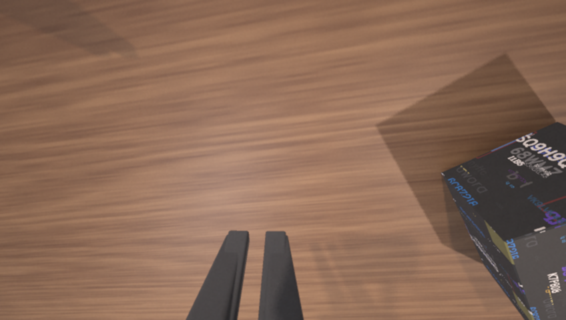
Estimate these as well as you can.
Operator check: the box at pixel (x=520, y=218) left or right of TCP?
Answer:
right
For the fingertips, which is closer: pixel (x=144, y=235) or pixel (x=500, y=241)?
Answer:
pixel (x=500, y=241)
Where do I need to move, side to side and up and down, to be pointing at pixel (x=127, y=91)?
Answer:
9.6 cm to the left, 3.3 cm up
Find the distance between the box and the camera.
Answer:
12.8 cm
